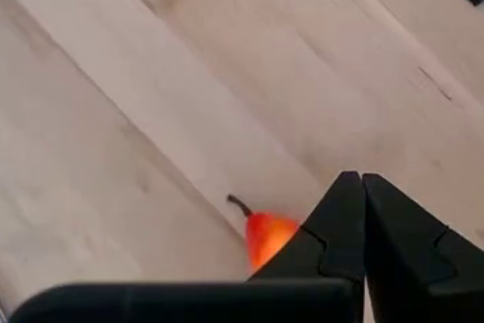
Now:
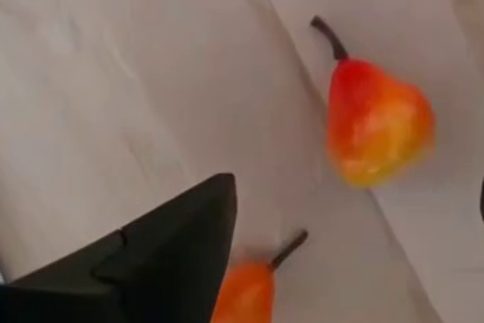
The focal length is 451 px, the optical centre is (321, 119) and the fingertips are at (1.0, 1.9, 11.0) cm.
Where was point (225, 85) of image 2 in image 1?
[184, 247]
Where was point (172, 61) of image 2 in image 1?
[150, 243]
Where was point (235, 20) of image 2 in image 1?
[181, 209]
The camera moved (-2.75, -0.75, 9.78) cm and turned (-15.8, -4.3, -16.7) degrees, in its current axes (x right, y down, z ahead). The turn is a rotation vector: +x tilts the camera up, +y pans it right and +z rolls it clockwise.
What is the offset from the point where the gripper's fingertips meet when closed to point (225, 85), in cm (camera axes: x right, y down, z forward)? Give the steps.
Match in image 1: (184, 247)
Lens distortion: small, but there's too little parallax to triangulate reliably
Depth ≈ 13.2 cm
Right of the camera = (x - centre x) × depth / focal length = (225 - 321) × 13.2 / 451 = -2.8 cm
Down from the camera = (y - centre y) × depth / focal length = (85 - 119) × 13.2 / 451 = -1.0 cm
Offset = (right, down, depth) - fingertips = (-2.8, -1.0, 13.2) - (1.0, 1.9, 11.0) = (-3.8, -2.9, 2.2) cm
Would the fingertips close on that exact spot? no
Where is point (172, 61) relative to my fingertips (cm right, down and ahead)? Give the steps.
Match in image 1: (150, 243)
Lens distortion: small, but there's too little parallax to triangulate reliably
Depth ≈ 13.1 cm
Right of the camera = (x - centre x) × depth / focal length = (172 - 321) × 13.1 / 451 = -4.3 cm
Down from the camera = (y - centre y) × depth / focal length = (61 - 119) × 13.1 / 451 = -1.7 cm
Offset = (right, down, depth) - fingertips = (-4.3, -1.7, 13.1) - (1.0, 1.9, 11.0) = (-5.3, -3.6, 2.1) cm
Would the fingertips close on that exact spot? no
